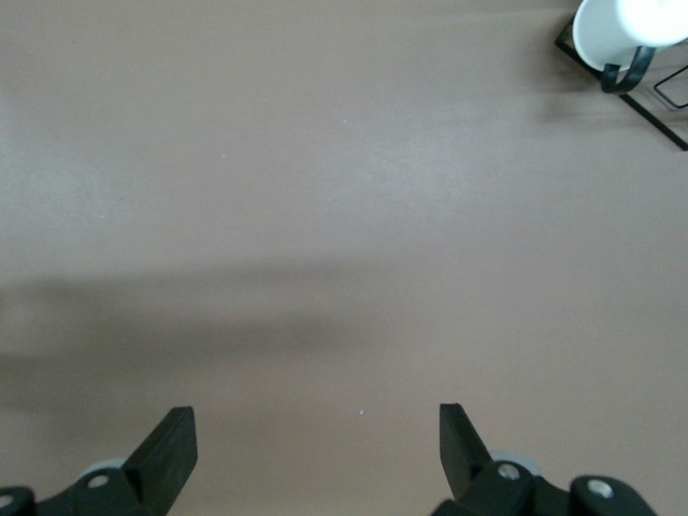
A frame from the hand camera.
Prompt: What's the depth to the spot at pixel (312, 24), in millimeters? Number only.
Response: 524

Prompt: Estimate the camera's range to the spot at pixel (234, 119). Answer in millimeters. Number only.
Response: 541

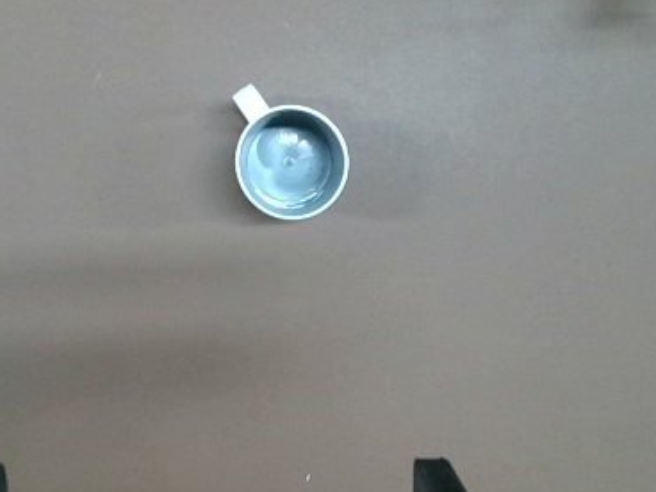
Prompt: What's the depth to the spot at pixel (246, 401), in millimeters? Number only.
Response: 615

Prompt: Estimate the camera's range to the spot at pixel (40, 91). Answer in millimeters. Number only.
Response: 568

